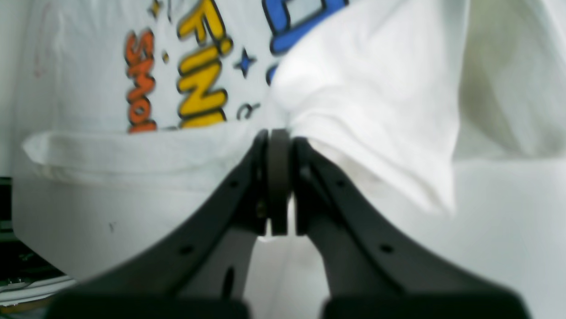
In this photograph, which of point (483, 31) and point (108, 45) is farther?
point (108, 45)

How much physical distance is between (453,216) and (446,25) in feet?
0.351

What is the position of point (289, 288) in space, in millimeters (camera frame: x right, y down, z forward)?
(5, 97, 187)

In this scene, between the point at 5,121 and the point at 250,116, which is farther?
the point at 5,121

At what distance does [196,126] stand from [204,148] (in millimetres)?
27

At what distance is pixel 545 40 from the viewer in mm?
124

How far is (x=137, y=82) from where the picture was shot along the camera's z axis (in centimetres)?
31.3

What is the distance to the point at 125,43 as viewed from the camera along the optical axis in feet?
1.099

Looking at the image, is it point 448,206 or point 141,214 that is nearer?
point 448,206

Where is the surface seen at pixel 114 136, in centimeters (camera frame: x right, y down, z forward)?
(-21.9, -3.0, 32.7)

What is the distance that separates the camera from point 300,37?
0.199 metres

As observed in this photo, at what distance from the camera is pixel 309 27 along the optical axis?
196mm

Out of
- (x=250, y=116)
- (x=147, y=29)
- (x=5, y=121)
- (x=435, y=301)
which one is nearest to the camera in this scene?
(x=435, y=301)

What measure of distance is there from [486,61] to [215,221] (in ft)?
0.543

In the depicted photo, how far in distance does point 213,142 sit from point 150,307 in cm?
20.9

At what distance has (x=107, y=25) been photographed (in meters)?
0.363

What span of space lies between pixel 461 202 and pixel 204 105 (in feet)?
0.736

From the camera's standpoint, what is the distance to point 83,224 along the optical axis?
1.216 ft

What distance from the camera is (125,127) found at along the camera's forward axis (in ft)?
1.063

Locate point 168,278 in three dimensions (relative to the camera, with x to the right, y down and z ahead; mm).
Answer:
(-23, 24, 51)

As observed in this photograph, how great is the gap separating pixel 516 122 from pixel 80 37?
22.39 inches

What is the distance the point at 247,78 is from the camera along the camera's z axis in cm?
22.6

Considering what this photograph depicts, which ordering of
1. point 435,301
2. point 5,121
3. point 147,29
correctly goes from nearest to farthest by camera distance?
1. point 435,301
2. point 147,29
3. point 5,121
